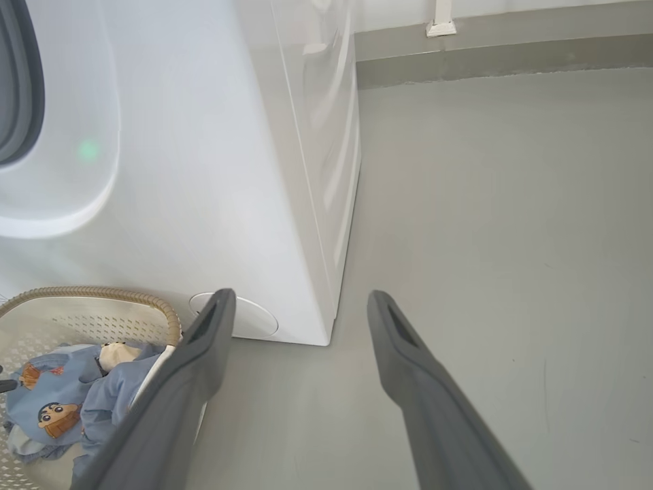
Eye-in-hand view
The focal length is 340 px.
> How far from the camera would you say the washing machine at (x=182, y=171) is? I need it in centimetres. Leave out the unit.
22.5
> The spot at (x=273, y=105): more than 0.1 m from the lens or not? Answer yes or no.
Yes.
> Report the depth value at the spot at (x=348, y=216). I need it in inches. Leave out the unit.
20.1
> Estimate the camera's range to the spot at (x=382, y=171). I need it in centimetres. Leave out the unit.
64.7
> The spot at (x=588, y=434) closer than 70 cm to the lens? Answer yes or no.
Yes.
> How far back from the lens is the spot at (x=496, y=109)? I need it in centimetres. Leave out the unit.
74.0
